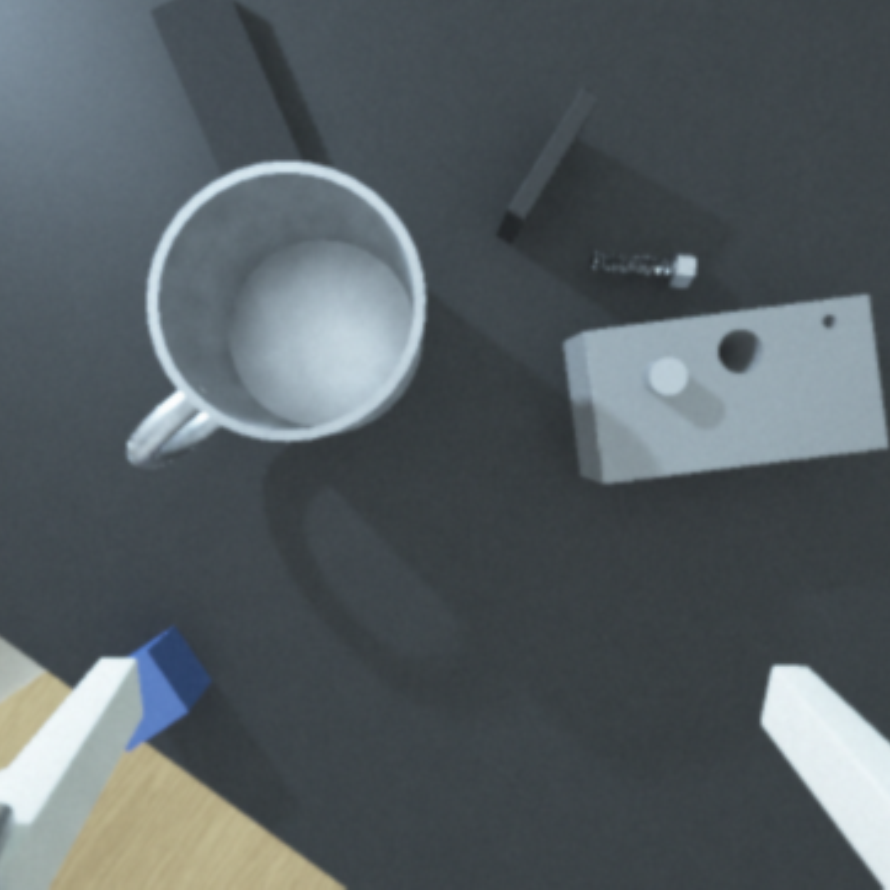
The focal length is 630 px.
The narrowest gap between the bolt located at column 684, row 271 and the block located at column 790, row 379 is 1.5 centimetres.
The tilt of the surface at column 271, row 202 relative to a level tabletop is 90°.
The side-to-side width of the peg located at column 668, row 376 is 1.3 centimetres.
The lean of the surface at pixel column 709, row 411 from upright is 90°.
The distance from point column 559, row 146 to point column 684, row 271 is 7.2 centimetres.
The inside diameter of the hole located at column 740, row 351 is 1.7 centimetres.
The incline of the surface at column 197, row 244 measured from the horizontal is 90°.
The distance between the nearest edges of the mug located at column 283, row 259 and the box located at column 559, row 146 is 4.2 centimetres.
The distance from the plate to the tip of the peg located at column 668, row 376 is 0.8 centimetres.
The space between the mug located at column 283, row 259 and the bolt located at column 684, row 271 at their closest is 7.2 centimetres.
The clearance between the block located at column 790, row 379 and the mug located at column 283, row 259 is 5.9 centimetres.
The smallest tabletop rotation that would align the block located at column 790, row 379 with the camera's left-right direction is 7°.
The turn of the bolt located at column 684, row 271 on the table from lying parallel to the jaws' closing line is 6°.
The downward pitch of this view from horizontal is 86°.
